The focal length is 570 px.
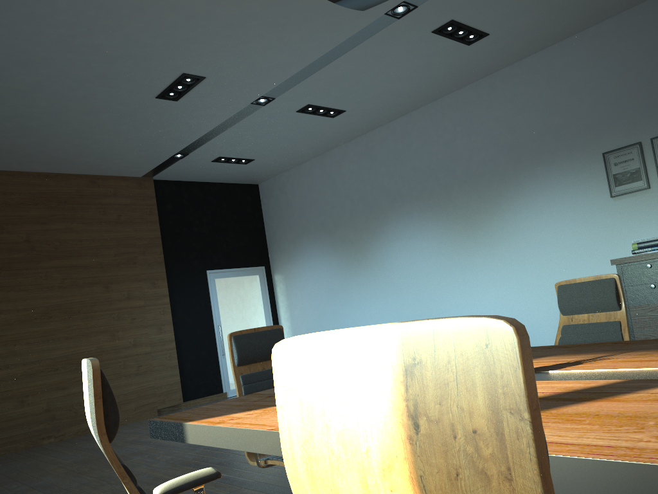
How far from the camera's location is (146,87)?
5861mm

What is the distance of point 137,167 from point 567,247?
6.06 m

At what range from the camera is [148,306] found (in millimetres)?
8757

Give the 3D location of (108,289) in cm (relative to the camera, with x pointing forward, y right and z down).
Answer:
(840, -325, 24)

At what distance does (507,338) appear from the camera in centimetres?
54

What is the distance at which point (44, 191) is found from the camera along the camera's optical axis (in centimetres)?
801

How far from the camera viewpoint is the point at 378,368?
0.66m

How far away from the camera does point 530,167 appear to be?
21.9ft

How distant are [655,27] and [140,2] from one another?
4832 mm

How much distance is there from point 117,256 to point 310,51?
463cm

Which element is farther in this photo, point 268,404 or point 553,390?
point 268,404

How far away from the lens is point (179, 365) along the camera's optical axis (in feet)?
29.7

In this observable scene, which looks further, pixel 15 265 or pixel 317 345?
pixel 15 265

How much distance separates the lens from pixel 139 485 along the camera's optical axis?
140 centimetres

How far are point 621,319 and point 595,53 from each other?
161 inches

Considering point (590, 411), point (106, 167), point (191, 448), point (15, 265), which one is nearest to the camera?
point (590, 411)

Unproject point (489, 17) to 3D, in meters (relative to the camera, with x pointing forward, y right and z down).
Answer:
(5.48, 1.54, -2.46)

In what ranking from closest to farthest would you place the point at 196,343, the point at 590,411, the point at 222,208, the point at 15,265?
the point at 590,411
the point at 15,265
the point at 196,343
the point at 222,208

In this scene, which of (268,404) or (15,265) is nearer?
(268,404)

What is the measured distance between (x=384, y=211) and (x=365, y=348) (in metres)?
7.80

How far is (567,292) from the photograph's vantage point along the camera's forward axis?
3350 millimetres

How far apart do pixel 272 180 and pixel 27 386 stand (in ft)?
17.0

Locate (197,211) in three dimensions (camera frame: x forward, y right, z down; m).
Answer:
(9.70, -2.24, -1.06)
